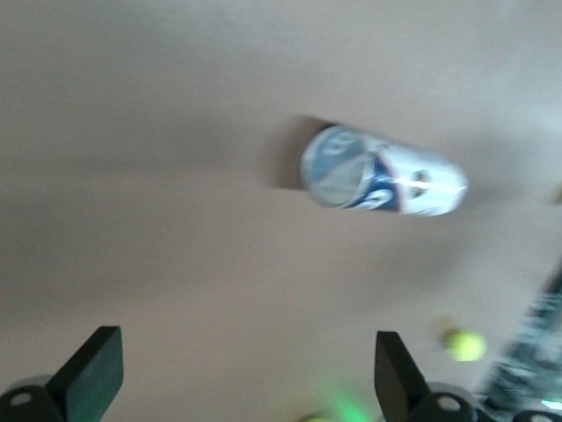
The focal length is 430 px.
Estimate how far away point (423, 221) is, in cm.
64.3
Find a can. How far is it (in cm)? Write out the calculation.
Location: (353, 169)
Endpoints: (380, 209), (386, 139)
Span in the image = sqrt((386 - 380)^2 + (209 - 139)^2) = 70 px
True span ≈ 6.8 cm
Distance = focal length * true span / span in the image = 430 * 6.8 / 70 = 41.8 cm
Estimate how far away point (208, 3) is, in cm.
29.3
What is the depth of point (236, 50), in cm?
32.2
